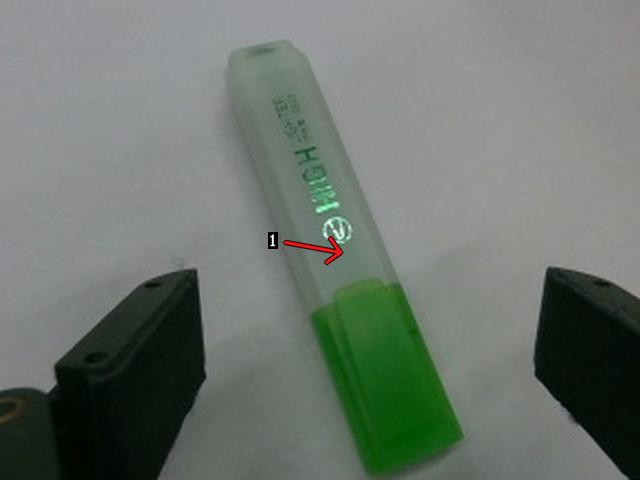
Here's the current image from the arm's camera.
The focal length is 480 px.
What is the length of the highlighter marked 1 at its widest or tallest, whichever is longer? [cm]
11.9 cm
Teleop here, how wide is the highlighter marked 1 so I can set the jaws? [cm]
2.4 cm
